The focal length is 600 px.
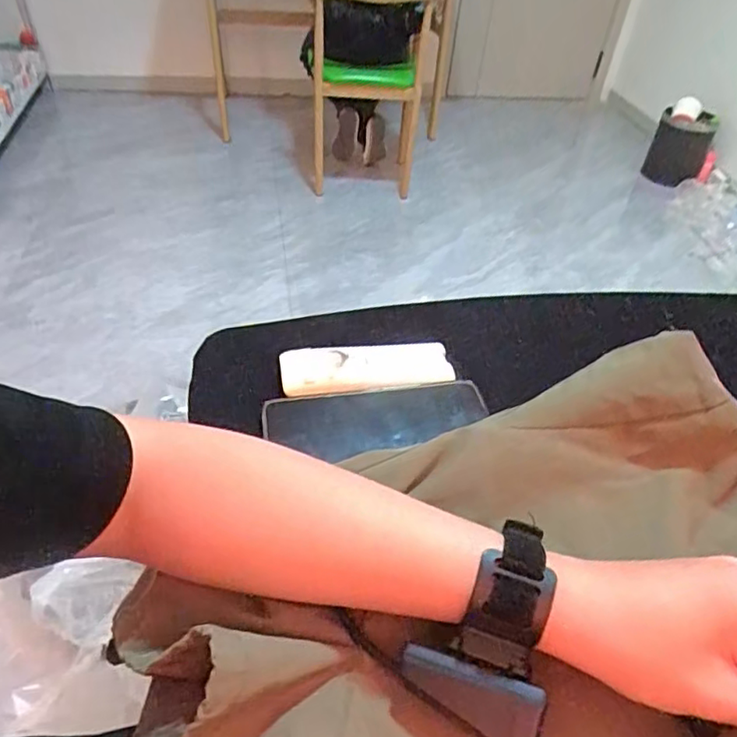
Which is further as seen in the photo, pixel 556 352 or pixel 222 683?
pixel 556 352

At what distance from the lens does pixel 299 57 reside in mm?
2118

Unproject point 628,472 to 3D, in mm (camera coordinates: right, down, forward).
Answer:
(170, 68, 393)

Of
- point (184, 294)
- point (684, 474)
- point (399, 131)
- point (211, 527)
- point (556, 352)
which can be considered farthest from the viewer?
point (399, 131)

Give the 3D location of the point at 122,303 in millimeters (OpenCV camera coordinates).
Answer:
(-638, -169, 1552)

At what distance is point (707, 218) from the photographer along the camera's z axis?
7.472 feet

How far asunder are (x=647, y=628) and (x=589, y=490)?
13.2 centimetres

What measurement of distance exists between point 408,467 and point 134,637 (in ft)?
0.604

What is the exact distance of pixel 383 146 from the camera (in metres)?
2.644

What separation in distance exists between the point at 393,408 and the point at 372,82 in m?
1.489

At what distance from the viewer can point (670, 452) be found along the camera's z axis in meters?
0.391

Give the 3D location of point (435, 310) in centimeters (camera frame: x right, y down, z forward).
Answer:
(6.2, -5.3, 55.0)

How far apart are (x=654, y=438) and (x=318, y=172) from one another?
2215 millimetres

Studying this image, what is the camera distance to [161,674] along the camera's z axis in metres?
0.300

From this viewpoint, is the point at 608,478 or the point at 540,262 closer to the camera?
the point at 608,478

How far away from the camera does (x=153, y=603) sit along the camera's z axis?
33.8 cm

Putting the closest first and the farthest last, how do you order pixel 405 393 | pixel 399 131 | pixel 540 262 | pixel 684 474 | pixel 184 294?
pixel 684 474 < pixel 405 393 < pixel 184 294 < pixel 540 262 < pixel 399 131

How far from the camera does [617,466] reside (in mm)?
392

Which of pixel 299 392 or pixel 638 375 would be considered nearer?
pixel 638 375

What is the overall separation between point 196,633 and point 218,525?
5.2 centimetres

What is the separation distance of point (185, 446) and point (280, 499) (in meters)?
0.058

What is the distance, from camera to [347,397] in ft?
1.463

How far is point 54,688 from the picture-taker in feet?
2.754
